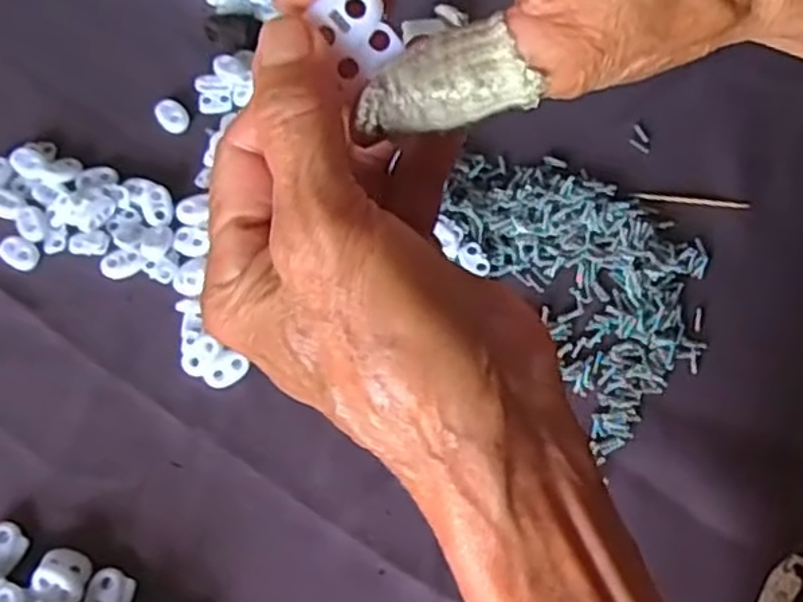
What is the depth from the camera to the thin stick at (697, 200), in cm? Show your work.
Edge pixels: (631, 196), (751, 205)
Real span parallel to the image plane ≈ 6.5 cm
Span in the image = √((751 − 631)² + (205 − 196)²) = 120 px
Focal length ≈ 810 px
Depth = focal length × real span ÷ span in the image = 810 × 6.5 ÷ 120 = 43.9 cm
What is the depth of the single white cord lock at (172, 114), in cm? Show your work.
Edge pixels: (154, 116), (190, 116)
Real span parallel to the image plane ≈ 2.1 cm
Span in the image = 190 − 154 = 36 px
Depth = focal length × real span ÷ span in the image = 810 × 2.1 ÷ 36 = 47.2 cm
